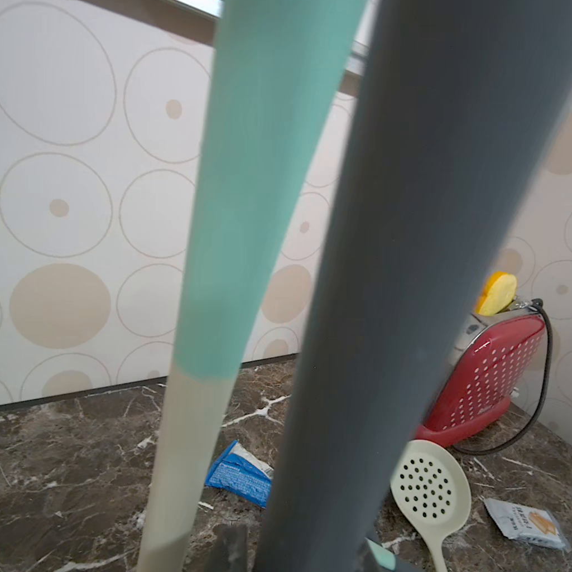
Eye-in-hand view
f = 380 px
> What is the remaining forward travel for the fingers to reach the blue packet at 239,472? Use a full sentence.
The forward offset of the blue packet at 239,472 from the gripper's fingertips along the approach axis is 237 millimeters.
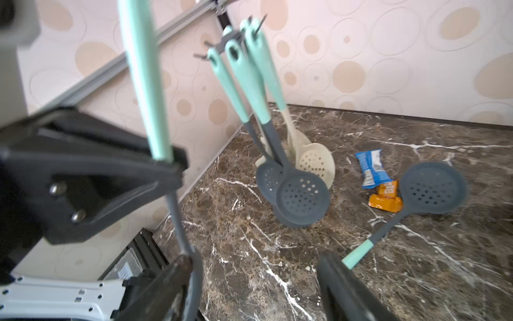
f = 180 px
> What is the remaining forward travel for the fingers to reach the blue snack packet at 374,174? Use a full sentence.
The forward offset of the blue snack packet at 374,174 from the gripper's fingertips along the approach axis is 311 millimeters.
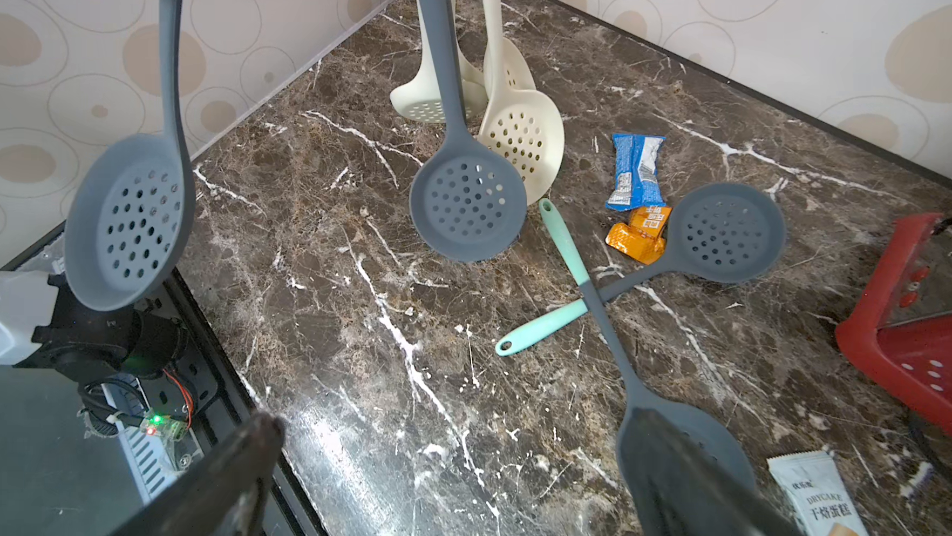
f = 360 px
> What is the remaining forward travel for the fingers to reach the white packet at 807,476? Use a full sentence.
The forward offset of the white packet at 807,476 from the gripper's fingertips along the approach axis is 128 millimeters.
